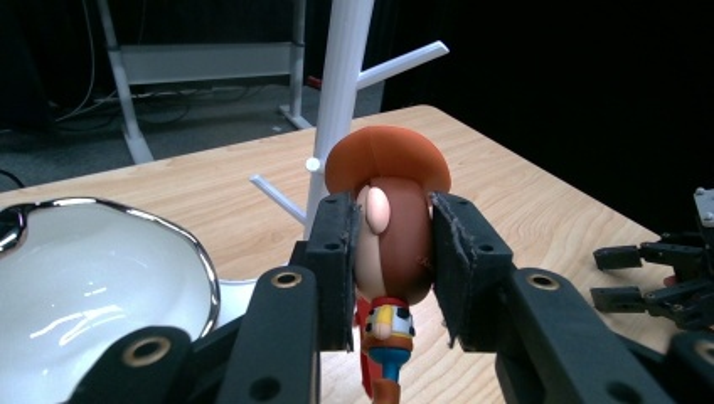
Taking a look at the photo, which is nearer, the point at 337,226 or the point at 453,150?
the point at 337,226

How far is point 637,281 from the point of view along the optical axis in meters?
0.39

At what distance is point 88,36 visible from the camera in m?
1.53

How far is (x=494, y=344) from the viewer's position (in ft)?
0.26

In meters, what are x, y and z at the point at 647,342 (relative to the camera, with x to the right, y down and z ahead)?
(0.264, 0.128, 0.330)

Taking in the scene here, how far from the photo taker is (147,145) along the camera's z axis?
1.53 metres

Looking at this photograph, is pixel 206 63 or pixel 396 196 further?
pixel 206 63

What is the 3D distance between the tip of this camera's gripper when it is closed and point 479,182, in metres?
0.42

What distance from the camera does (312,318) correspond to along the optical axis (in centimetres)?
6.0

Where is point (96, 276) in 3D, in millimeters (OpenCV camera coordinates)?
(-167, 48, 232)

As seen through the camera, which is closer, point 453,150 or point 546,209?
point 546,209

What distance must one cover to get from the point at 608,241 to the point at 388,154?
457 mm

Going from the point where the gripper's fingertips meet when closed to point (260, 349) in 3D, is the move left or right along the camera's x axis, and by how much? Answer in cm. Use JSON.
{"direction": "left", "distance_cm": 2.4}

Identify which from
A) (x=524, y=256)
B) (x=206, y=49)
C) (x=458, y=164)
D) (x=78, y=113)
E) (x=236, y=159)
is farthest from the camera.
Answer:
(x=78, y=113)

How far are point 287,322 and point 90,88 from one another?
2040mm

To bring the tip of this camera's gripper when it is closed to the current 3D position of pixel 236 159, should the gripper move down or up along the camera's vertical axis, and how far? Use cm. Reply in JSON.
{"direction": "up", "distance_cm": 6.1}

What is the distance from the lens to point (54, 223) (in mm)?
208

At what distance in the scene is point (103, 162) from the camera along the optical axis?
1443 mm

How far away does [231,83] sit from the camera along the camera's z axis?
2047 millimetres

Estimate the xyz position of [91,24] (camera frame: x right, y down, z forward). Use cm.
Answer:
(-111.1, -74.6, 151.7)

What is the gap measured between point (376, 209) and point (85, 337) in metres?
0.24

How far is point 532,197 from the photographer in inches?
19.43

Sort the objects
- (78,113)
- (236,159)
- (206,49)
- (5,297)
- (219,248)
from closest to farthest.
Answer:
(5,297) < (219,248) < (236,159) < (206,49) < (78,113)

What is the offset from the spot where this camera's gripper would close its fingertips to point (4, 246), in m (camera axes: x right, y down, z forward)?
(-0.163, 0.012, 0.044)

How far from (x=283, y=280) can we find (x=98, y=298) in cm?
22.8

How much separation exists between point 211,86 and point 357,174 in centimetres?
215.1

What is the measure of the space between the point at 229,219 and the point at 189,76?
1.43m
